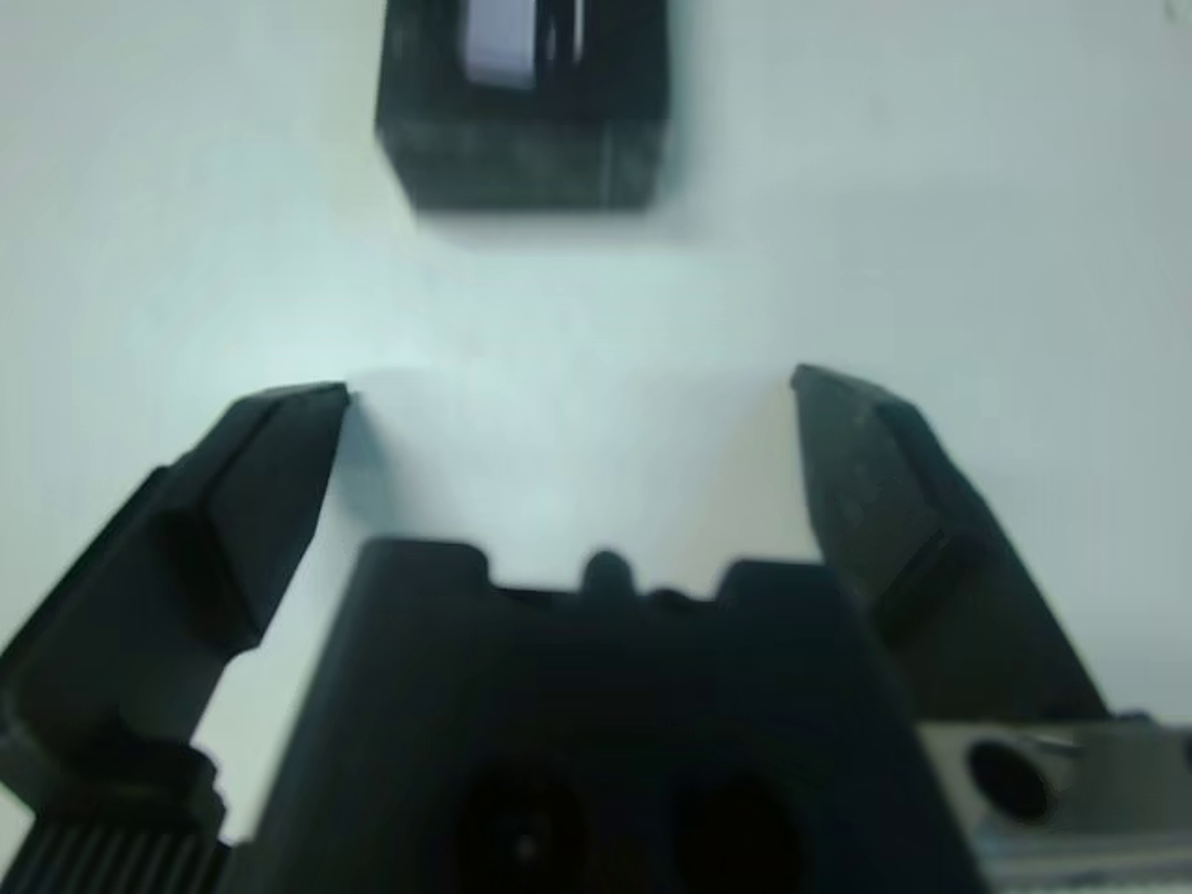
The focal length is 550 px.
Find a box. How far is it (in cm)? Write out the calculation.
Location: (524, 103)
Endpoints: (377, 106), (667, 106)
Apparent span = 667 - 377 = 290 px
Physical span ≈ 5.9 cm
Distance from the camera = focal length × physical span / apparent span = 550 × 5.9 / 290 = 11.2 cm
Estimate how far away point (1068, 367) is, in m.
0.124
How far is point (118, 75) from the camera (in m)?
0.142
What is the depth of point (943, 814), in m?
0.040
